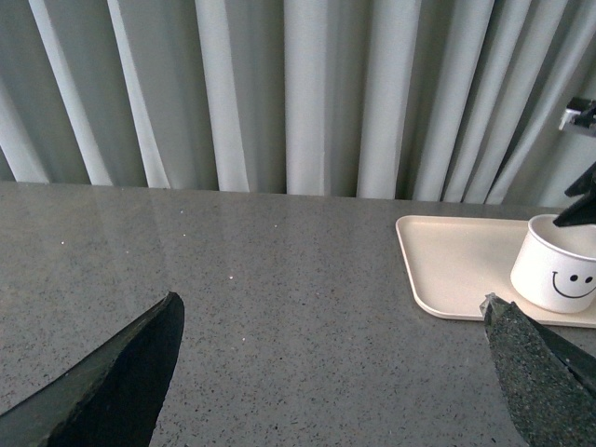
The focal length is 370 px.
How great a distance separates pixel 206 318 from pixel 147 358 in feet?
1.168

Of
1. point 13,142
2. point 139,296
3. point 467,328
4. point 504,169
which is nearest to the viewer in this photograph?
point 467,328

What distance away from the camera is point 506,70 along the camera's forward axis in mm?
534

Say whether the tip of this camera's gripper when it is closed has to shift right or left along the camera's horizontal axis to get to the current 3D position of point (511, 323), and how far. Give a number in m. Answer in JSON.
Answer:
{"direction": "right", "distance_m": 0.042}

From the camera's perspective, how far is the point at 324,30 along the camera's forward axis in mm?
527

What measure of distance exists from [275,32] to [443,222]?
0.401 m

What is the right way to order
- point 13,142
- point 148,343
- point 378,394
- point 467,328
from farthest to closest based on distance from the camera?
point 13,142, point 467,328, point 378,394, point 148,343

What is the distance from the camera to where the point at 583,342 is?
39.7cm

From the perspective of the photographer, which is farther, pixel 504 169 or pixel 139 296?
pixel 504 169

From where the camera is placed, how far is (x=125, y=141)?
69.2 centimetres

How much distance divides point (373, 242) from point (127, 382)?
51.1cm

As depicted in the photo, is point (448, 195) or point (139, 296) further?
point (448, 195)

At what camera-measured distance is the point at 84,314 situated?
42.6 cm

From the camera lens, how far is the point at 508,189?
66.4cm

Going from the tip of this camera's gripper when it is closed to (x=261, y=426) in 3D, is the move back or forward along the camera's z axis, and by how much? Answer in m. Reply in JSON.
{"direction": "forward", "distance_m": 0.212}

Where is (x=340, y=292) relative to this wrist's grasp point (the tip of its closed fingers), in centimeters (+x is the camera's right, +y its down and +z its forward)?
(4.5, 5.8, 35.9)

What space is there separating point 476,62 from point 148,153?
55.4cm

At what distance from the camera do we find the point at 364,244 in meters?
0.556

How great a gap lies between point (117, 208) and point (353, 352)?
0.492 metres

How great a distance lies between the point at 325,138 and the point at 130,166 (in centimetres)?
38.7

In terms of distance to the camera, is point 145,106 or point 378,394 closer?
point 378,394

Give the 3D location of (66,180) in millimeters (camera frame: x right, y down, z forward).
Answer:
(-473, -100, 756)

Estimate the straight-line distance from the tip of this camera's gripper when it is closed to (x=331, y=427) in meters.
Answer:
0.259

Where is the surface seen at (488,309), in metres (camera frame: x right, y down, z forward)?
(0.051, 0.022, 0.099)

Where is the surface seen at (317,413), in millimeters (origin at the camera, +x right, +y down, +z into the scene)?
(18, 161, 324)

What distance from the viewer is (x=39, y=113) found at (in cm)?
67.9

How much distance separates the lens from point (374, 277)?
487mm
